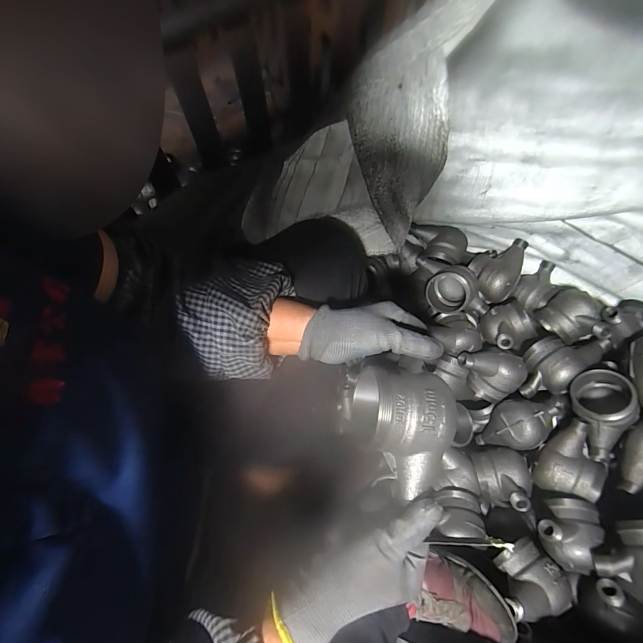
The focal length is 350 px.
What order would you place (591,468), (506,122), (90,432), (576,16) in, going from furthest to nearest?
(591,468)
(506,122)
(576,16)
(90,432)

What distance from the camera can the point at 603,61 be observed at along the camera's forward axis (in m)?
0.375

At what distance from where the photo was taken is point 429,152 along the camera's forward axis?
31.2 cm

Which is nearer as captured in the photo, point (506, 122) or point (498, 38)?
point (498, 38)

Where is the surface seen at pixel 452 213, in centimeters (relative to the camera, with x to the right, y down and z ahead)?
(18.9, -15.6, 50.0)

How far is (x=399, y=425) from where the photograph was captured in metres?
0.291

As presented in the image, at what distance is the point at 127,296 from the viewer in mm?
289

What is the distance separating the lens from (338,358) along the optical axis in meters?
0.343

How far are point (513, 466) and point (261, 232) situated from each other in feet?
1.734

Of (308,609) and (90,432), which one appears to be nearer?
(90,432)

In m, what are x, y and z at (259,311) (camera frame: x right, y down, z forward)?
(-0.054, -0.008, 0.305)

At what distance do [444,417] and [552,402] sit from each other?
0.361 meters

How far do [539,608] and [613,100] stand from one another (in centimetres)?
61.5

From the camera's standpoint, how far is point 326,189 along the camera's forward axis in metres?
0.452

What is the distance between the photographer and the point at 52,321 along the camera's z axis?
0.186 metres

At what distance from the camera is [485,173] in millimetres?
480

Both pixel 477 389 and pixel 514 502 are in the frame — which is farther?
pixel 477 389

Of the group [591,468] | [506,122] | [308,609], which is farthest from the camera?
[591,468]

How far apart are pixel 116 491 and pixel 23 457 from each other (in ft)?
0.206

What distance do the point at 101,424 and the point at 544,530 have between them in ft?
1.799

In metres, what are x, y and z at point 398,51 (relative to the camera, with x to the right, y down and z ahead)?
(0.067, -0.236, 0.305)

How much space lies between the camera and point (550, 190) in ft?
1.547

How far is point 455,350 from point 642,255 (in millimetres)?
290
